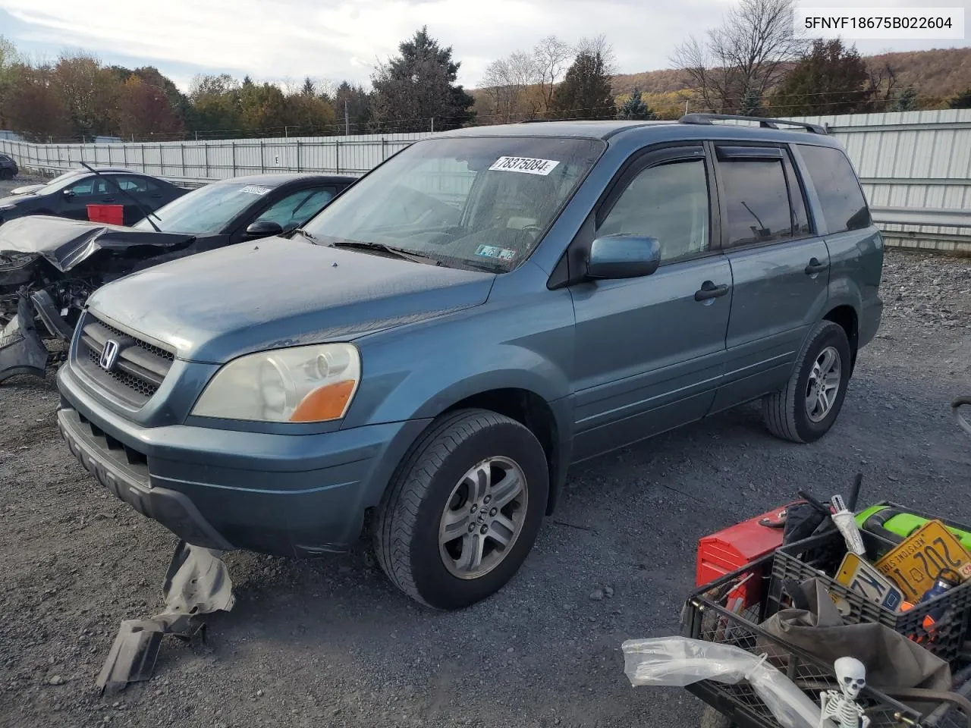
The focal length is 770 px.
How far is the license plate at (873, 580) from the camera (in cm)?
232.0
